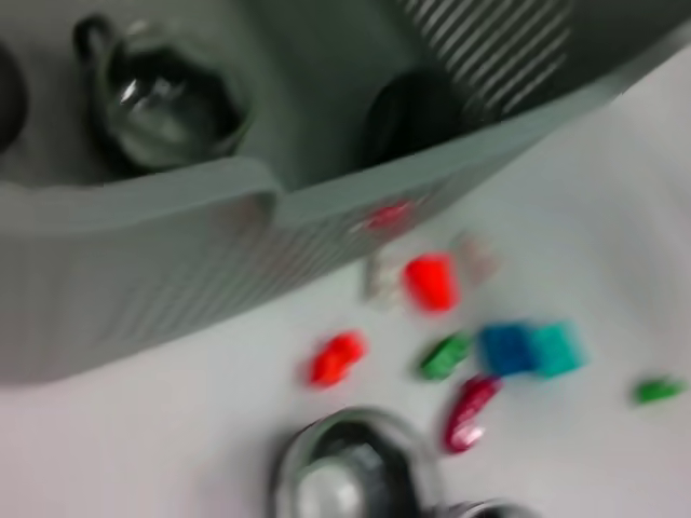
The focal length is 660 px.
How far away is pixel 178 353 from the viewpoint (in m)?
0.321

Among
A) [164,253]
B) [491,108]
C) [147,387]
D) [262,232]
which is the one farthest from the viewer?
[491,108]

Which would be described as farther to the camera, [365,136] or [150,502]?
[365,136]

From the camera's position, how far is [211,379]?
322 mm

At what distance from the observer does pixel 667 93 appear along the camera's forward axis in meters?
0.622

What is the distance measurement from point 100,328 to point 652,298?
1.335ft

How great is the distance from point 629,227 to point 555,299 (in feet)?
0.376

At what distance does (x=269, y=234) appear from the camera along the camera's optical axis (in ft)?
0.696

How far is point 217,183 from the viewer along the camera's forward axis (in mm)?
143

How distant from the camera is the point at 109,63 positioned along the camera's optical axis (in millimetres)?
310

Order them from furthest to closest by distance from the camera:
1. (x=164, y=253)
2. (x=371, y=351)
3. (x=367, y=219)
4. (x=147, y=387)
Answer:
(x=371, y=351) → (x=147, y=387) → (x=367, y=219) → (x=164, y=253)

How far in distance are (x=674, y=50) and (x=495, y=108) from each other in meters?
0.167

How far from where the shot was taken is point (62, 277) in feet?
0.533

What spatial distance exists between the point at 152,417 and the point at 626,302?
1.117 feet

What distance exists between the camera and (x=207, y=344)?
32.9 centimetres

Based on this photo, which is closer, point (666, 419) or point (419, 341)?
point (419, 341)

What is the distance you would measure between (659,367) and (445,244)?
0.180 m

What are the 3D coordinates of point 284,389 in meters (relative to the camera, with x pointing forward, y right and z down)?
(0.337, -0.028, 0.065)

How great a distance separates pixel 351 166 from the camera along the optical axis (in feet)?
1.349

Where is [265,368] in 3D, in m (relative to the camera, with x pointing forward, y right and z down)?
(0.337, -0.038, 0.054)

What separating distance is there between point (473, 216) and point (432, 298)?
0.086 metres

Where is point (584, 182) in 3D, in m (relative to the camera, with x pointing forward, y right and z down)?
(0.511, 0.190, -0.062)

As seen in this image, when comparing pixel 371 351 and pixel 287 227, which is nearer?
pixel 287 227
